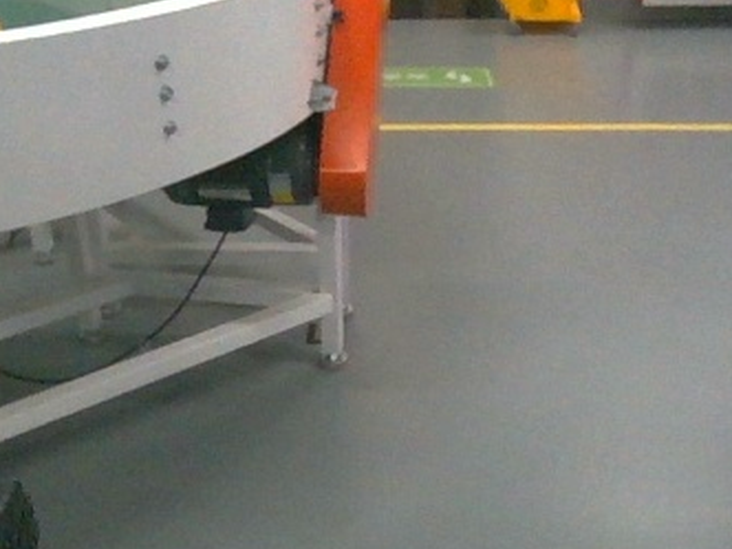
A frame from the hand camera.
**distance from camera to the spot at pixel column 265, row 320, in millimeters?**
1751 millimetres

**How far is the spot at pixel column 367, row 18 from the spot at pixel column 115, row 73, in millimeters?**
511 millimetres

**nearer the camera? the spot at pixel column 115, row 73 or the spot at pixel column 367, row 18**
the spot at pixel column 115, row 73

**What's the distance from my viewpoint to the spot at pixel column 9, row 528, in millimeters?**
87 millimetres

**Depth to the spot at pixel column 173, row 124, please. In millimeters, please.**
1200 millimetres

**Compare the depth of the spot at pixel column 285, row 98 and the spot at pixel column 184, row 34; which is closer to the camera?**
the spot at pixel column 184, row 34

